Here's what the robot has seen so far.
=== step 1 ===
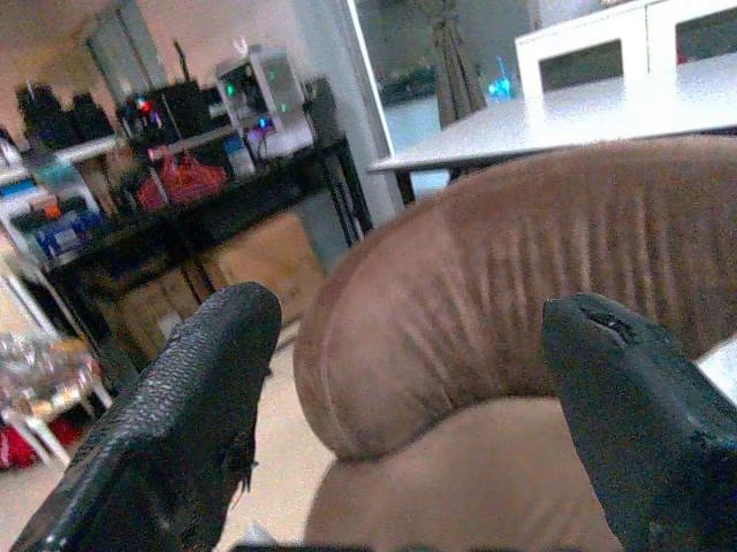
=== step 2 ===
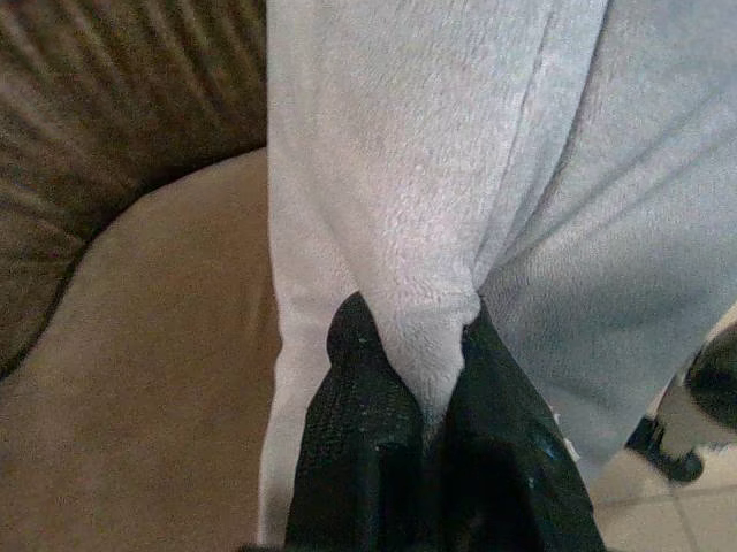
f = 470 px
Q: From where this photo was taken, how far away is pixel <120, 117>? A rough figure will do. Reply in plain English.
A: Roughly 52cm.
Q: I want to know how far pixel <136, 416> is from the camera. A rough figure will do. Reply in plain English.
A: About 44cm.
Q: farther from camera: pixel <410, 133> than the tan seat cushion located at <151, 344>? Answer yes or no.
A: no
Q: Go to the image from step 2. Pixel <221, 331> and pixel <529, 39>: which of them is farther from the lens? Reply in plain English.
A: Pixel <221, 331> is the farther one.
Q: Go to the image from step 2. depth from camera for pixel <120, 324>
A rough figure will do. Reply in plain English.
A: About 50cm.
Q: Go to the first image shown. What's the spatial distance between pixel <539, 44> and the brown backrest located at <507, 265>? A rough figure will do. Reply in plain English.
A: I'd say 95cm.
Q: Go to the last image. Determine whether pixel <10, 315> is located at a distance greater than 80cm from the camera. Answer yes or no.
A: no
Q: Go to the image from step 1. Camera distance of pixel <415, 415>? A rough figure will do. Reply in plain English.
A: The depth is 78cm.
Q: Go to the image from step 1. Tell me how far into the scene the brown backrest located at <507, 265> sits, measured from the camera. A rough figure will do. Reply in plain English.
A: Depth: 76cm.
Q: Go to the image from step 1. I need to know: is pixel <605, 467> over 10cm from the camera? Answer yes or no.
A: no
